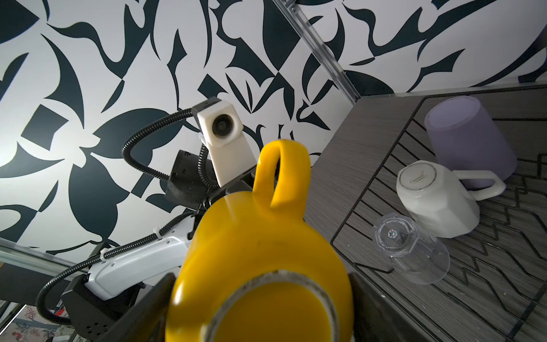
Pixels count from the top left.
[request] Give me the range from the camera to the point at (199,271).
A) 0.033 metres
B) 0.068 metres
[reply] B
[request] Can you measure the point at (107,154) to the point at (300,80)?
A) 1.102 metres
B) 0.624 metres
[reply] B
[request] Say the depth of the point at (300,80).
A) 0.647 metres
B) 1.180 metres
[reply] A
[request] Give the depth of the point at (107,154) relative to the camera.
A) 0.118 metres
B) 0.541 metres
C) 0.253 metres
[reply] B
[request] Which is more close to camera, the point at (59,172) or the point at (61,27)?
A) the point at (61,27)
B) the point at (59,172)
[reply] A
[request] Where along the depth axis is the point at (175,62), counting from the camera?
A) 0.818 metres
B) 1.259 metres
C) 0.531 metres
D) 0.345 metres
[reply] C
